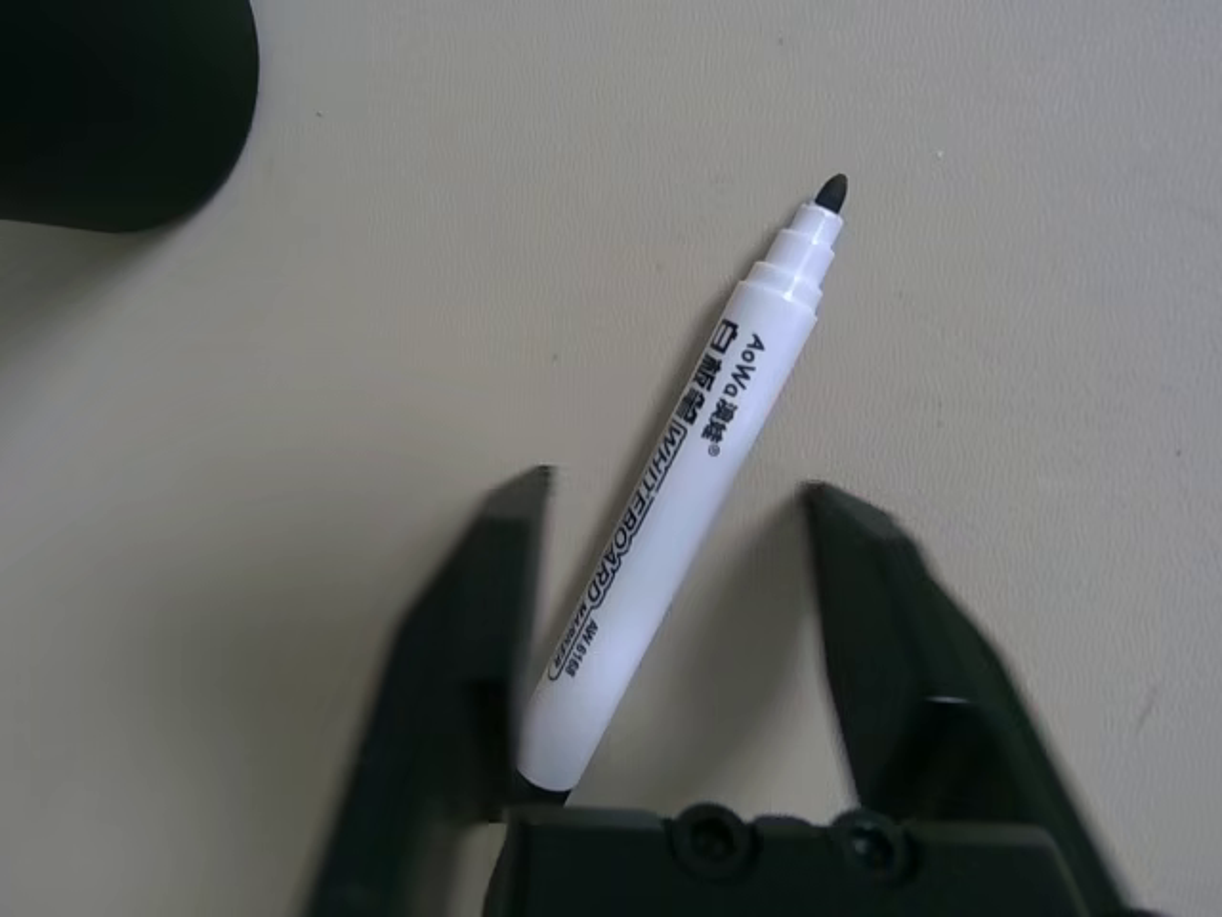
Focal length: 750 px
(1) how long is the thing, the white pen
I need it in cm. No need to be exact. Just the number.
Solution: 12
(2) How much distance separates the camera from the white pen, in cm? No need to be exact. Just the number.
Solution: 13
